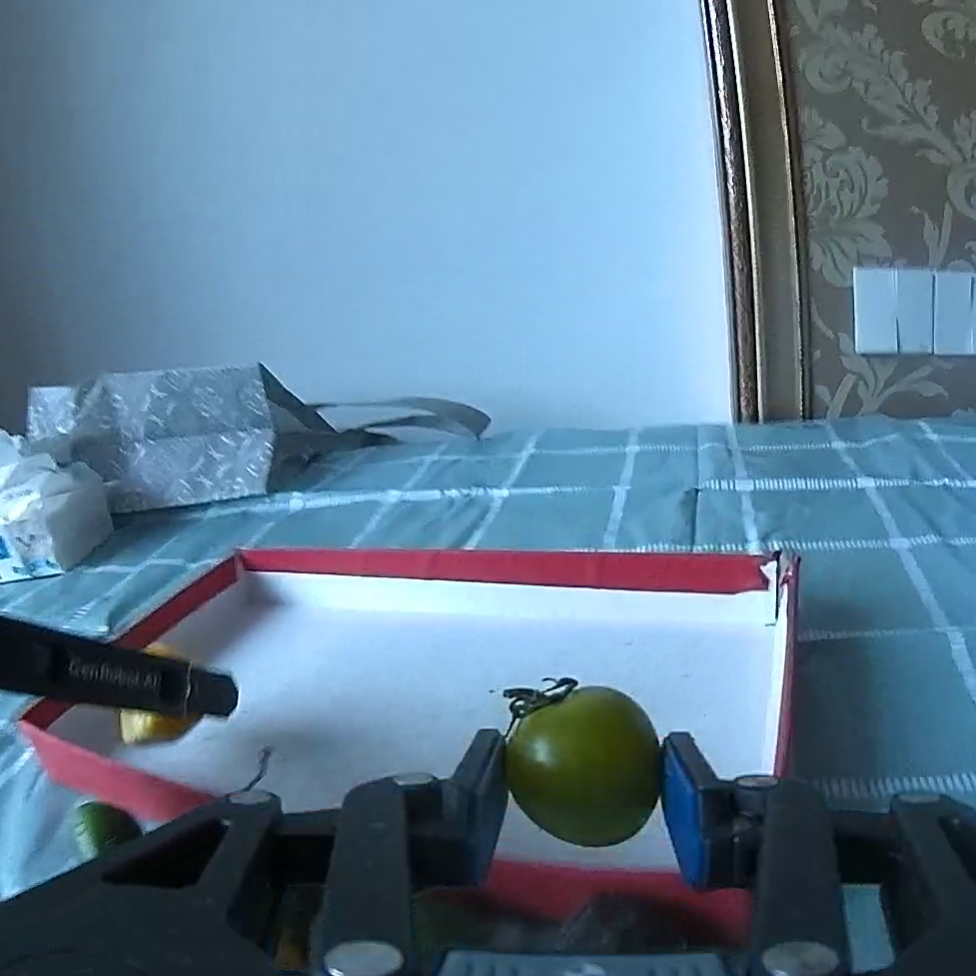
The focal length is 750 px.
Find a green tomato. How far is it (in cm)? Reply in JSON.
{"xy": [578, 779], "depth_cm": 12.4}
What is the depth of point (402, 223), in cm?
77.5
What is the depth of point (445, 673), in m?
0.340
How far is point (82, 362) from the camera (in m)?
0.891
